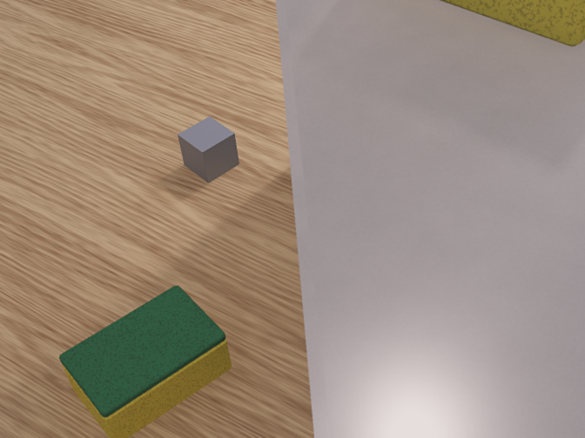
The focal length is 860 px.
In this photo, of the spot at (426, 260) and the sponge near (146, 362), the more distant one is the sponge near (146, 362).
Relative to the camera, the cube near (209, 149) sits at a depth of 76.6 cm.
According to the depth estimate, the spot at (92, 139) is 84.7 cm from the camera.
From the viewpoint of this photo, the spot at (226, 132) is 78.0 cm away.
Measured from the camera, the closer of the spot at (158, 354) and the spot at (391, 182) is the spot at (391, 182).
